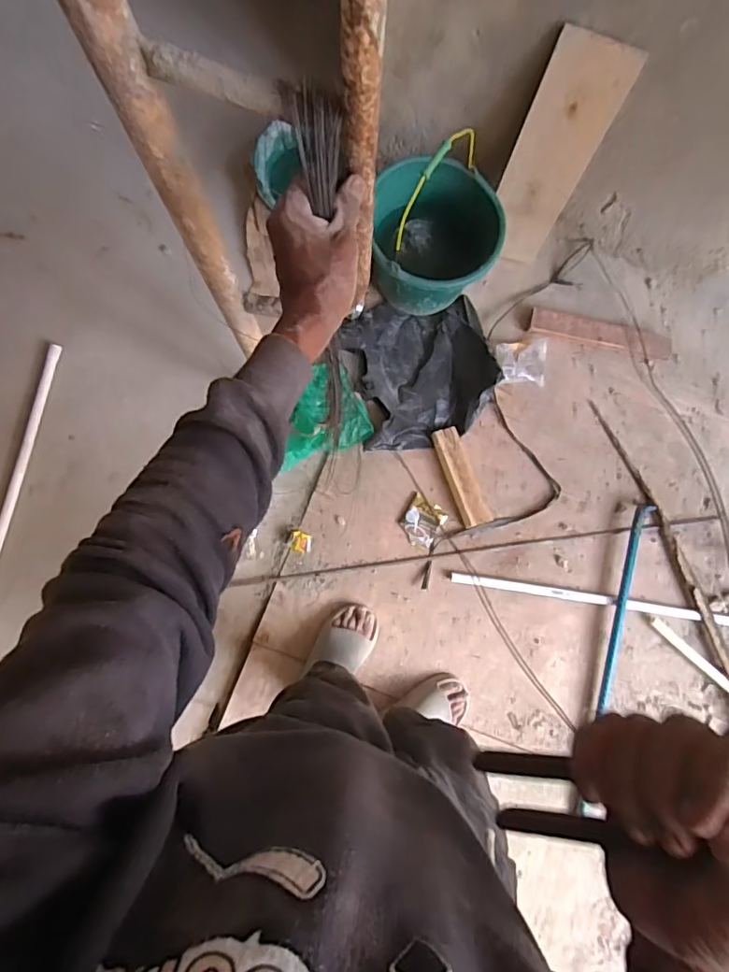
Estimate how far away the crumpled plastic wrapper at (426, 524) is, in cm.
127.9
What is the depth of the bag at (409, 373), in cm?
129.1
